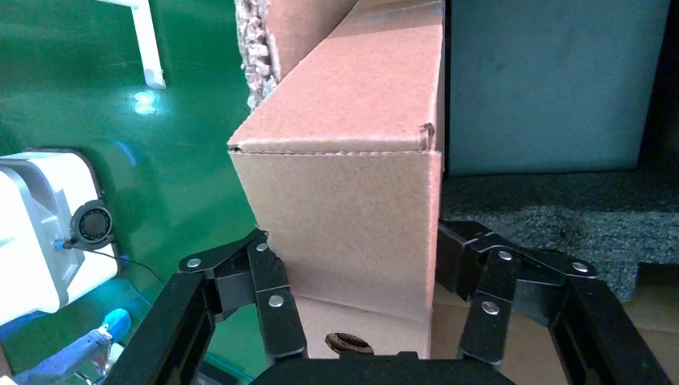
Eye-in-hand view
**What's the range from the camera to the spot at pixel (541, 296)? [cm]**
11.4

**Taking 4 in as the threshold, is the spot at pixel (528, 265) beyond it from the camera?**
yes

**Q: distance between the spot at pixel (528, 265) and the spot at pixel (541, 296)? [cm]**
1.1

